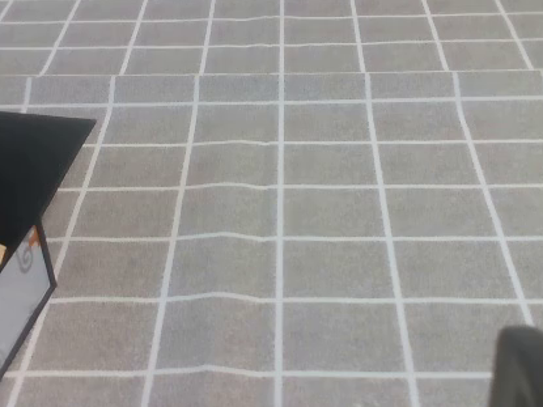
- camera range to the point at column 268, row 352: 30.1 centimeters
- measured depth of the point at column 178, row 37: 51.4 centimeters
- the point at column 453, row 196 distance from the point at column 225, row 389: 15.3 centimeters
- more distant: the point at column 225, row 389 or the point at column 453, row 196: the point at column 453, row 196
- the point at column 60, row 72 z-depth: 47.9 centimeters
